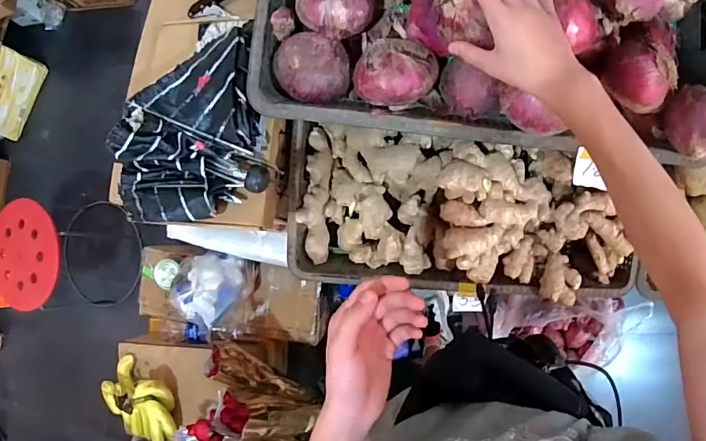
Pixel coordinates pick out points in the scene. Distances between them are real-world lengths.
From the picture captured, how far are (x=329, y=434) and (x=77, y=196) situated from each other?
1689mm

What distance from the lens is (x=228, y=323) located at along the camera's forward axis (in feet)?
3.982

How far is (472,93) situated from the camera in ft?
1.753

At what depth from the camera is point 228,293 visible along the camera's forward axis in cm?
112.4

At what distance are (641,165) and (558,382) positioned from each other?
30.2 cm

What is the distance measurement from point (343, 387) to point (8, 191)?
6.510 ft

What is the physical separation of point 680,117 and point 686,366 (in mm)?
307

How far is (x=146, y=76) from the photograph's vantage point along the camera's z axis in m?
0.725

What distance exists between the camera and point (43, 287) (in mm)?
1153

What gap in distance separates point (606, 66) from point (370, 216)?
0.436 meters

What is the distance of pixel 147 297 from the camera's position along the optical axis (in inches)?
49.06

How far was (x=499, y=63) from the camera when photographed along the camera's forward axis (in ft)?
1.374

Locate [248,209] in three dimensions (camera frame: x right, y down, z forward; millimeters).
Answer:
(-147, -15, 675)

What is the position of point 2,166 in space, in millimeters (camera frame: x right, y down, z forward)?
(-1402, -210, 1557)

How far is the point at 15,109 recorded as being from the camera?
1.616 m

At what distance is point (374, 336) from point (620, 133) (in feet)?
0.936

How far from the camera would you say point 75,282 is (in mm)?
1677

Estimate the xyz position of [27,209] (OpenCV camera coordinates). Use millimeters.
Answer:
(-966, -31, 1203)
